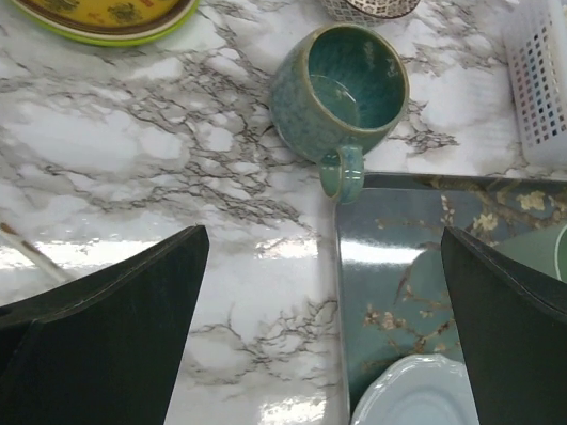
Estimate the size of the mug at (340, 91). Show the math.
Actual size ≈ 11.4 cm
Edges: (304, 156), (374, 32)
Apparent size = √((374 − 304)² + (156 − 32)²) = 142 px
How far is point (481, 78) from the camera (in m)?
0.50
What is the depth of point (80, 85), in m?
0.31
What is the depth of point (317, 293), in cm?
35.0
